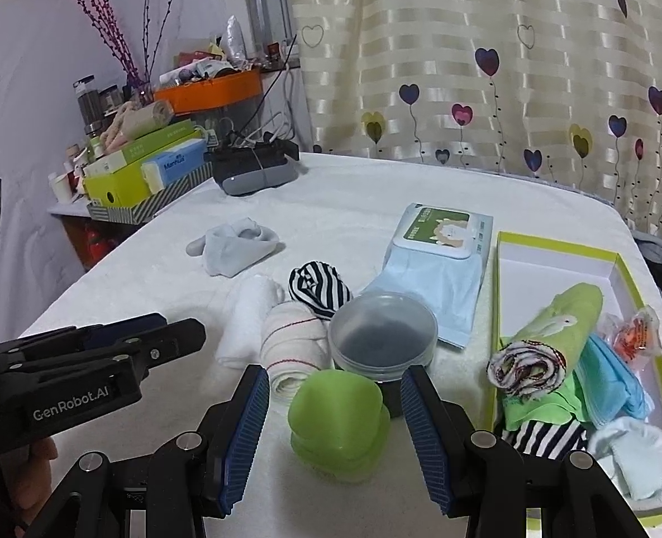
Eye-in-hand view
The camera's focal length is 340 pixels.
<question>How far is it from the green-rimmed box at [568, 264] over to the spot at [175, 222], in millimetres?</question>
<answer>Around 555 mm, point to point.</answer>
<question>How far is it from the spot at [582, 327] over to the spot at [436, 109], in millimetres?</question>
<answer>Around 627 mm, point to point.</answer>
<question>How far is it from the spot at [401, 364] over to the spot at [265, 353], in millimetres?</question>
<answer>Around 97 mm, point to point.</answer>
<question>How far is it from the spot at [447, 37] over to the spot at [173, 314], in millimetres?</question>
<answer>Around 716 mm, point to point.</answer>
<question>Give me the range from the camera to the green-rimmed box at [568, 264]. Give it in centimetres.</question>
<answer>Close to 31.0 cm.</answer>
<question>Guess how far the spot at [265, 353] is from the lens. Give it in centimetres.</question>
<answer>It's roughly 23.1 cm from the lens.</answer>
